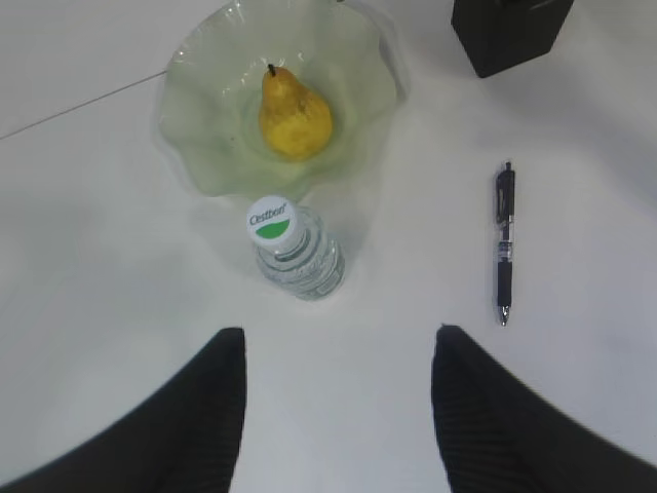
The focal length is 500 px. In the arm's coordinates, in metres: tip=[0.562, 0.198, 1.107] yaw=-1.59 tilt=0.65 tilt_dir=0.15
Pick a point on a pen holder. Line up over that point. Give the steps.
Pen holder: pixel (503, 33)
Spot straight below the gripper: (379, 371)
Error right in the picture ≈ 0.111 m
Error up in the picture ≈ 0.275 m
Picture right, in the arm's axes = (cos(yaw), sin(yaw)) = (cos(-1.59), sin(-1.59)) = (-0.019, -1.000)
Picture up, in the arm's axes = (-sin(yaw), cos(yaw)) = (1.000, -0.019)
Move = error right × picture right + error up × picture up = 0.111 × (-0.019, -1.000) + 0.275 × (1.000, -0.019) = (0.273, -0.116) m
Goal = tip + move = (0.562, 0.198) + (0.273, -0.116) = (0.835, 0.082) m
Distance to move = √(0.273² + (-0.116)²) = 0.297 m
Lined up before moving (within 0.02 m)? 0.297 ≥ 0.02, so no
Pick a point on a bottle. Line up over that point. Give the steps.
Bottle: pixel (300, 257)
Spot straight below the gripper: (379, 371)
Error right in the picture ≈ -0.046 m
Error up in the picture ≈ 0.070 m
Picture right, in the arm's axes = (cos(yaw), sin(yaw)) = (cos(-1.59), sin(-1.59)) = (-0.019, -1.000)
Picture up, in the arm's axes = (-sin(yaw), cos(yaw)) = (1.000, -0.019)
Move = error right × picture right + error up × picture up = -0.046 × (-0.019, -1.000) + 0.070 × (1.000, -0.019) = (0.071, 0.045) m
Goal = tip + move = (0.562, 0.198) + (0.071, 0.045) = (0.633, 0.243) m
Distance to move = √(0.071² + 0.045²) = 0.084 m
Lined up before moving (within 0.02 m)? 0.084 ≥ 0.02, so no
